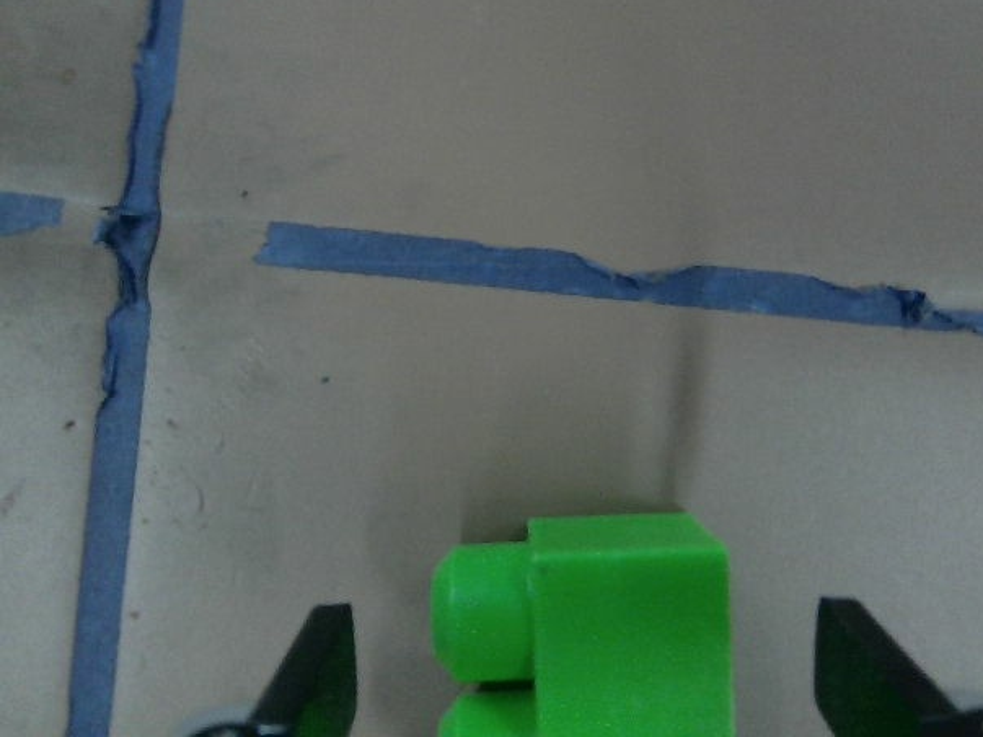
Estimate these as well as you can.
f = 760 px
In the wrist camera image, what side-to-side and up-down translation aligns the tool tip with the green block located at (603, 610)?
=> Right 3 mm / up 10 mm
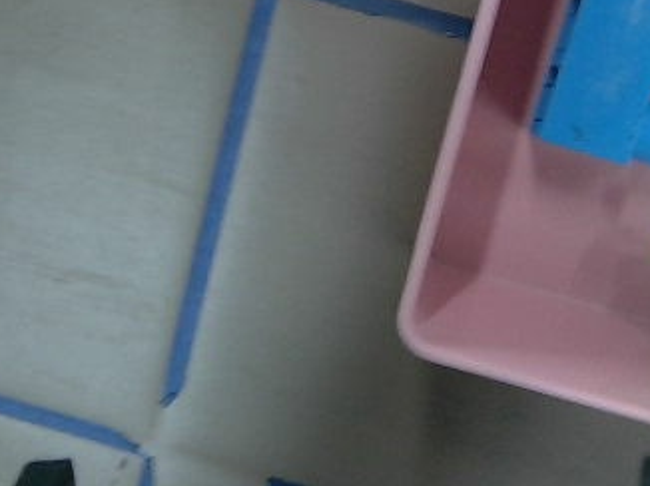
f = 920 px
In the wrist camera image, what side-to-side and up-down translation aligns the tool tip with the blue brick located at (627, 48)?
=> Right 120 mm / up 70 mm
